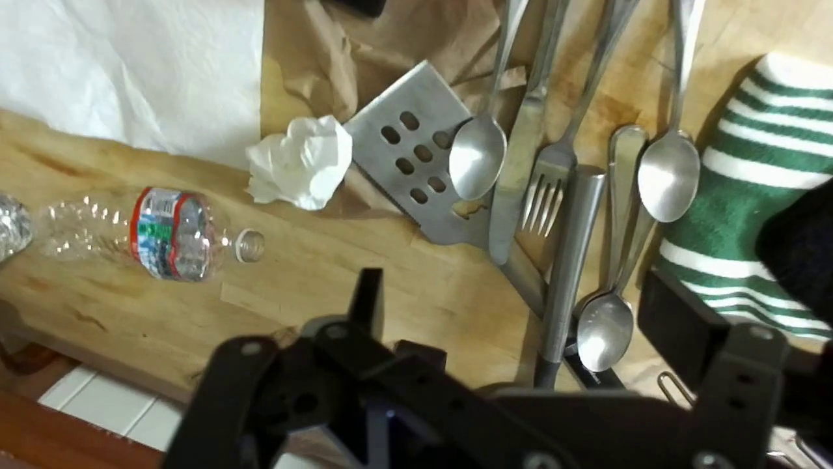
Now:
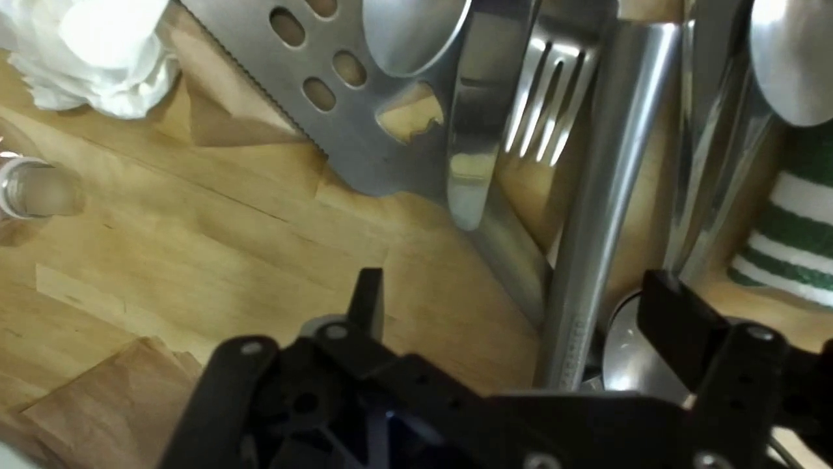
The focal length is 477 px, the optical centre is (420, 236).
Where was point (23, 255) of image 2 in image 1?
[216, 278]
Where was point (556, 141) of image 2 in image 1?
[548, 221]
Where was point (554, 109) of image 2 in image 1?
[546, 206]
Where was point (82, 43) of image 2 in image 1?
[316, 190]
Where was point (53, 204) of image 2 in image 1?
[257, 253]
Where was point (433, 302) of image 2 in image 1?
[478, 303]
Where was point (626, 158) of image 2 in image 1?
[584, 232]
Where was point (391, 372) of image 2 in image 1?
on the gripper
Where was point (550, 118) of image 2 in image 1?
[545, 210]
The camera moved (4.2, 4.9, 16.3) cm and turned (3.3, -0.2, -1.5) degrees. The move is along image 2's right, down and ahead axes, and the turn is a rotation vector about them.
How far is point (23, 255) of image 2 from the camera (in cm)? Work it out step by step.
In image 1: (216, 278)
Lens distortion: small
With the camera's turn undone = (216, 278) rotated by (-3.3, 0.2, 1.5) degrees = (215, 300)
Parallax in x = 215 − 23 = 192 px
Pixels from centre = 215 − 420 = -205 px
Depth = (focal length × move right − pixels from centre × move ahead) ÷ parallax = (477 × 4.2 − (-205) × 16.3) ÷ 192 = (2003.4 − (-3341.5)) ÷ 192 = 5344.9 ÷ 192 = 27.8 cm
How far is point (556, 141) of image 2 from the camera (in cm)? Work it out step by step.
In image 1: (548, 221)
Lens distortion: small
With the camera's turn undone = (548, 221) rotated by (-3.3, 0.2, 1.5) degrees = (550, 252)
Parallax in y = 252 − 141 = 111 px
Pixels from centre = 252 − 236 = 16 px
Depth = (focal length × move down − pixels from centre × move ahead) ÷ parallax = (477 × 4.9 − 16 × 16.3) ÷ 111 = (2337.3 − 260.8) ÷ 111 = 2076.5 ÷ 111 = 18.7 cm
